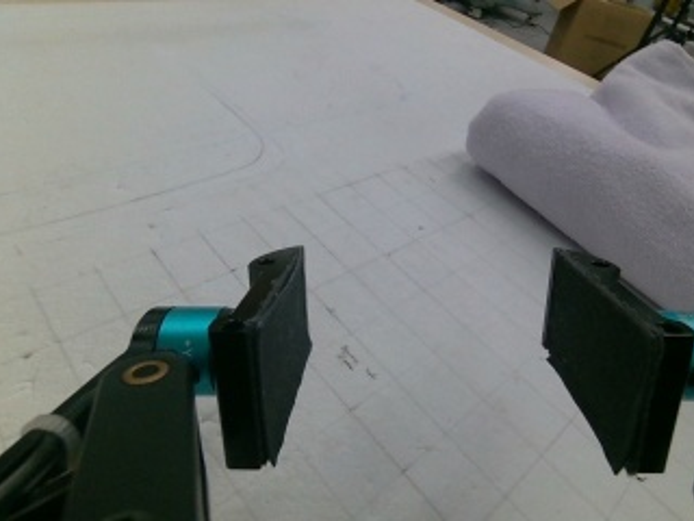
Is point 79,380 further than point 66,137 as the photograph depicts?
No

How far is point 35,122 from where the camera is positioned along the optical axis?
0.232 m

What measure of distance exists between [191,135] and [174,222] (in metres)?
0.069

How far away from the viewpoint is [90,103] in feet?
0.830

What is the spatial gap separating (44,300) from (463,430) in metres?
0.142

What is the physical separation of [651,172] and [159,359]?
0.215 m

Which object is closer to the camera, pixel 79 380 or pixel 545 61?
pixel 79 380

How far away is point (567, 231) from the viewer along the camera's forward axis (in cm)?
22.7

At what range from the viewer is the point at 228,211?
207mm

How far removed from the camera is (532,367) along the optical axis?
170 mm

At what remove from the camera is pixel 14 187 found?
7.75 inches

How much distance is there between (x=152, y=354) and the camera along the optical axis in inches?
2.79

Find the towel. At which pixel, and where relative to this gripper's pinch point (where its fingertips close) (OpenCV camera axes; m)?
(660, 196), offset (0.118, -0.035, 0.082)

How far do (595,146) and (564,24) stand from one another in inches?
107.28

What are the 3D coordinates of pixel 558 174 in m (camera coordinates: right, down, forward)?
(0.102, -0.041, 0.220)

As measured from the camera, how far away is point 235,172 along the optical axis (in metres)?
0.229

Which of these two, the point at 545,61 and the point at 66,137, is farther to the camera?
the point at 545,61

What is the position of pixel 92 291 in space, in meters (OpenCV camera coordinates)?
(-0.086, 0.011, 0.165)
